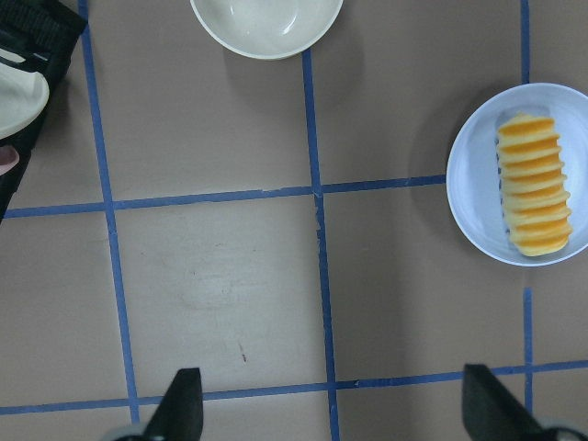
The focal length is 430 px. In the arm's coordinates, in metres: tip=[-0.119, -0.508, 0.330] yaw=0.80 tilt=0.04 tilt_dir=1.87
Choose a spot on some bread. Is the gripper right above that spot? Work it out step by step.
Bread: at (536, 209)
Spot straight below the gripper: (303, 250)
Gap right in the picture ≈ 0.246 m
Gap up in the picture ≈ 0.044 m
Picture right, in the arm's axes = (cos(yaw), sin(yaw)) = (cos(0.80), sin(0.80)) = (0.697, 0.717)
Picture up, in the arm's axes = (-sin(yaw), cos(yaw)) = (-0.717, 0.697)
Move = gap right * picture right + gap up * picture up = 0.246 * (0.697, 0.717) + 0.044 * (-0.717, 0.697) = (0.140, 0.207) m
Goal = tip + move = (-0.119, -0.508) + (0.140, 0.207) = (0.021, -0.301) m
Distance to move = sqrt(0.140^2 + 0.207^2) = 0.250 m
Lined up (within 0.02 m)? 0.250 >= 0.02, so no
